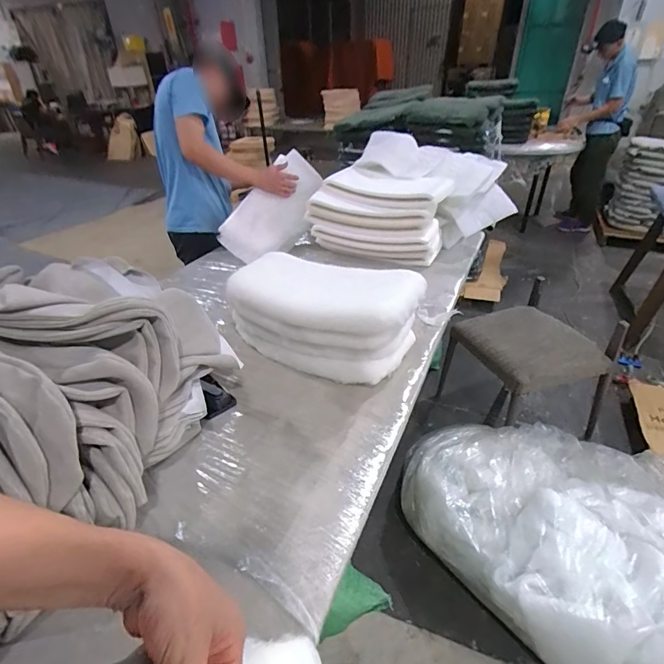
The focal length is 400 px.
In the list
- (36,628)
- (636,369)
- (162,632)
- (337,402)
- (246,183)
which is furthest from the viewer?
(636,369)

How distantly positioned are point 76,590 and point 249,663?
0.17 metres

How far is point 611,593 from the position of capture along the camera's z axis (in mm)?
930

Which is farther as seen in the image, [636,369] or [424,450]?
[636,369]

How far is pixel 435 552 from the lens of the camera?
4.120 feet

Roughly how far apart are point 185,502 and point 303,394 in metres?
0.34

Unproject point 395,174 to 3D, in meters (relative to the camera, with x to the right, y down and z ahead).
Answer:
(0.243, -0.599, 1.521)

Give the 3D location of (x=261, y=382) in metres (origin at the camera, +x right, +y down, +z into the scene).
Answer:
(-0.174, 0.125, 0.984)

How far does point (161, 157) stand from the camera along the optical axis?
159.5 cm

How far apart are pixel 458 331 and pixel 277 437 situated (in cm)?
111.1

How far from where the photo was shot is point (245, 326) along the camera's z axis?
3.456 ft

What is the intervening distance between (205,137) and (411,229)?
2.619ft

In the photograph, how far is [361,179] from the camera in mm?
1489

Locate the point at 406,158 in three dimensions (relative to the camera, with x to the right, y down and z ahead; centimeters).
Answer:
(29.2, -67.5, 156.0)

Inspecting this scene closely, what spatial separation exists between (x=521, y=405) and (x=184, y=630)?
6.215 ft

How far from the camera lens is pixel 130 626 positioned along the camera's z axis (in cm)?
32.1

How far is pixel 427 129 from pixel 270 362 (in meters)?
1.78

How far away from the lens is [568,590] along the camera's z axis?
3.167ft

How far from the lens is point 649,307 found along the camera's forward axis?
207.0cm

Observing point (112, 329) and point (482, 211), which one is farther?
point (482, 211)

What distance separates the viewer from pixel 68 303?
0.63 m

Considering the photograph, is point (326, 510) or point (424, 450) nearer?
point (326, 510)

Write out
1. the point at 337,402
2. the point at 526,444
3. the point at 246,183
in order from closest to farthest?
1. the point at 337,402
2. the point at 526,444
3. the point at 246,183
